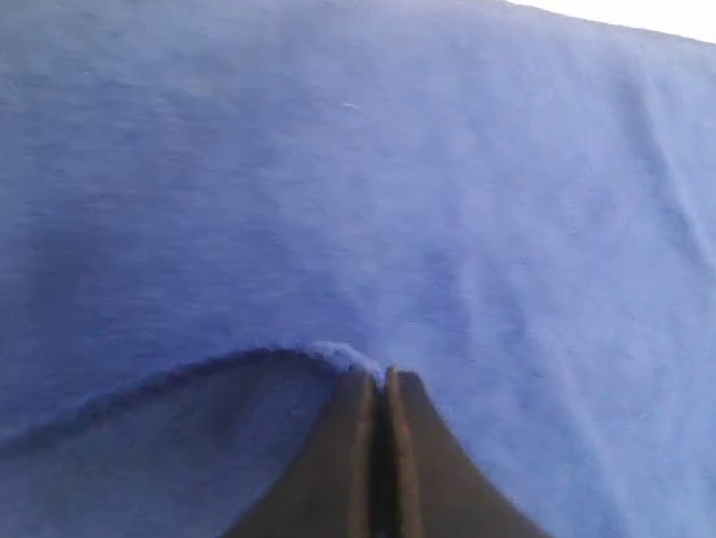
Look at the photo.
Prompt: How much distance separates the camera from point [26, 372]?
A. 12.4 centimeters
B. 5.9 centimeters
Response: A.

Prompt: Point [545, 418] and point [283, 457]: distance?
A. 9.5 centimeters
B. 20.3 centimeters
Response: A.

Prompt: Compute the depth of point [57, 288] in camera coordinates.
A. 8.5 centimeters
B. 13.0 centimeters
Response: B.

Prompt: How far is point [545, 418] from me, looking through this camera?
A. 20.3 centimeters
B. 9.8 centimeters
C. 4.7 centimeters
Response: A.

Prompt: Camera-wise, point [283, 457] or point [347, 34], which is closer?
A. point [283, 457]
B. point [347, 34]
Response: A.

Prompt: What's the z-distance of point [273, 269] from the camera?
A. 32.8 centimeters
B. 16.1 centimeters
Response: B.

